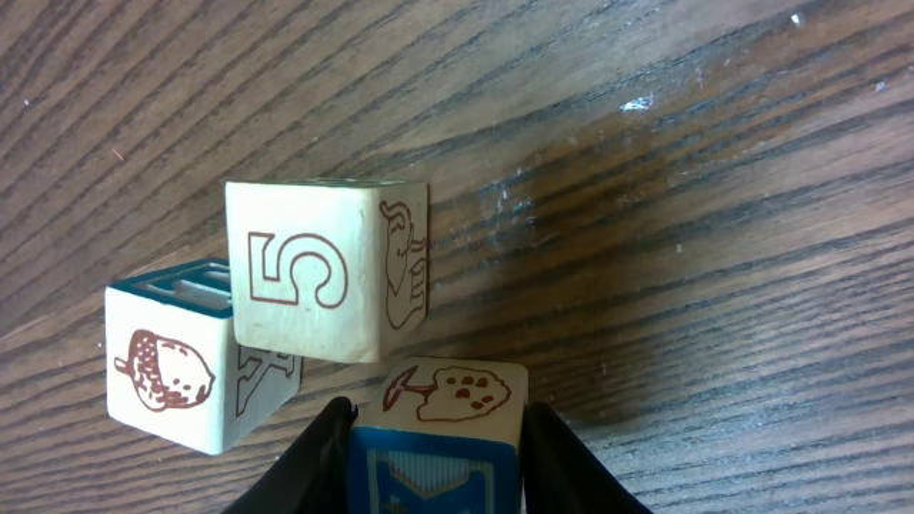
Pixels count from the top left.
The vertical component of the white acorn cube at (197, 386)'s offset from the gripper axis, in the wrist image, is 0.9 cm up.
From the hand's current position, the white acorn cube at (197, 386) is to the left.
